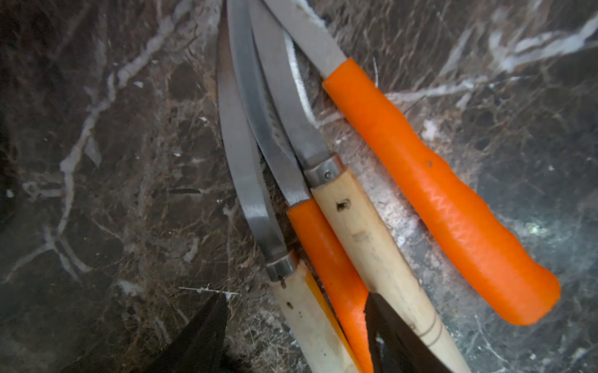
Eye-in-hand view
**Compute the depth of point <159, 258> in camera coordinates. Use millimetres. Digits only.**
118

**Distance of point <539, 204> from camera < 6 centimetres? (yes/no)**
No

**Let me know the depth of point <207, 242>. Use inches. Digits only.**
4.5

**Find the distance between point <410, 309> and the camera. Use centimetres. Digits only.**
9.3

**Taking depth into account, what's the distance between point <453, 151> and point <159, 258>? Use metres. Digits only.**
0.164

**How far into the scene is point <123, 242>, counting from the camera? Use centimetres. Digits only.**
11.7

